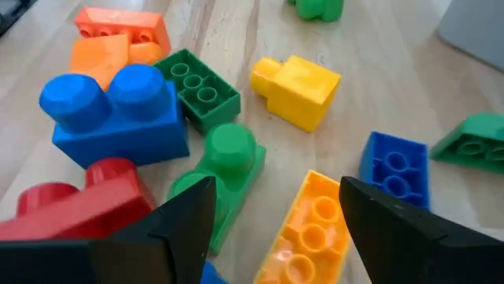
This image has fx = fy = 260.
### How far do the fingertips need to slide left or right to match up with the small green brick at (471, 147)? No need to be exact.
12 cm right, approximately.

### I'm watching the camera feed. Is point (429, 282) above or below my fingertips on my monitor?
Point (429, 282) appears below the fingertips in the shot.

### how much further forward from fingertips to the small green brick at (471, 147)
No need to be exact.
The small green brick at (471, 147) is 5 cm ahead.

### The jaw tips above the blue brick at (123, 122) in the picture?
No.

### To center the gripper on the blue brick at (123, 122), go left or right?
My answer: left.

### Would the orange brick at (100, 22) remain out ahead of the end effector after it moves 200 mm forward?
no

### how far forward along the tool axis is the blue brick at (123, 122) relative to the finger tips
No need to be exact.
Something like 3 cm.

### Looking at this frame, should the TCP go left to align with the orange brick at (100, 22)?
yes

